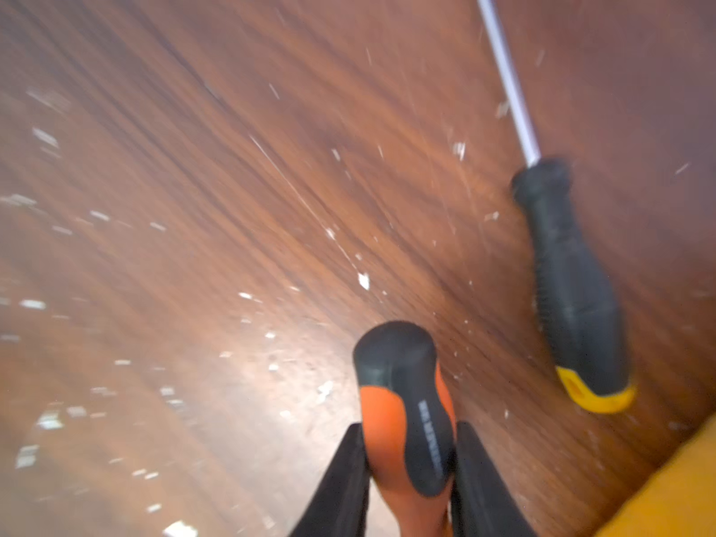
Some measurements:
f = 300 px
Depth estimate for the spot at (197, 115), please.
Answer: 0.153 meters.
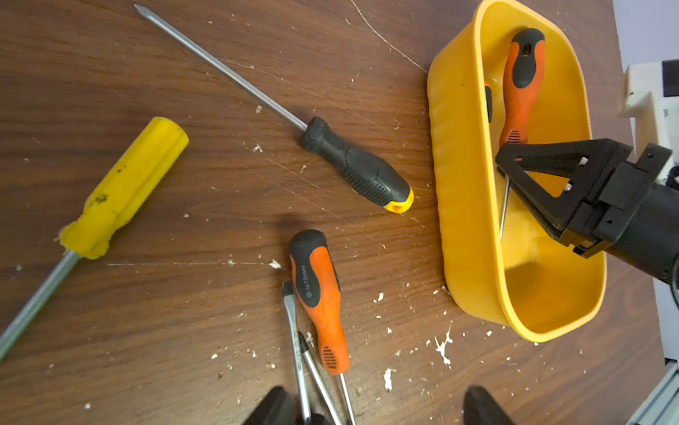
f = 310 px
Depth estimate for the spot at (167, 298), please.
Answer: 0.170 meters.
